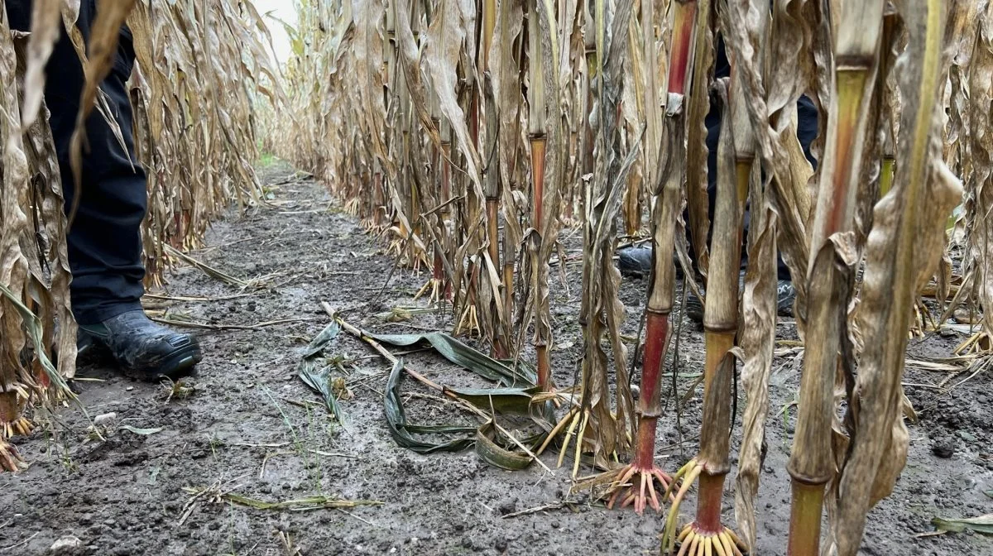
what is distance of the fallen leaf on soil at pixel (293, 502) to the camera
The camera is 44.8 inches from the fallen leaf on soil at pixel (293, 502).
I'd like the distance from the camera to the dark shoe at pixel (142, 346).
61.0 inches from the camera.
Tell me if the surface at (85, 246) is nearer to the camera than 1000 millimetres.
no
